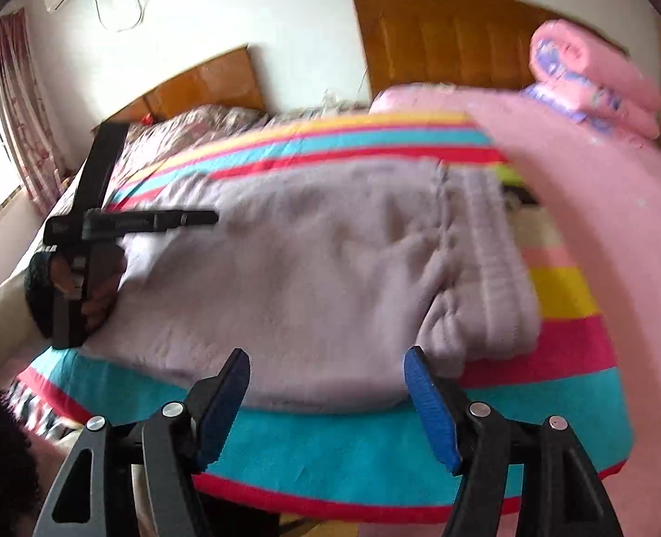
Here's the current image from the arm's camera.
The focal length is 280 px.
> Which has the larger distance to the camera, the surface at column 189, row 329 or the surface at column 267, row 52?
the surface at column 267, row 52
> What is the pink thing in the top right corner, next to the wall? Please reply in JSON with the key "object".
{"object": "folded pink bedding with a blue and purple patterned part"}
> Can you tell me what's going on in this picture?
A greyish-mauve piece of fabric lies on a colorful striped cloth in a bedroom, with black gripper jaws in the foreground and a hand holding another black gripper-like device at the left.
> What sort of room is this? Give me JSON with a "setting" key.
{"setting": "bedroom"}
> Let me know the depth of the point at column 327, row 255.
about 19.4 centimeters
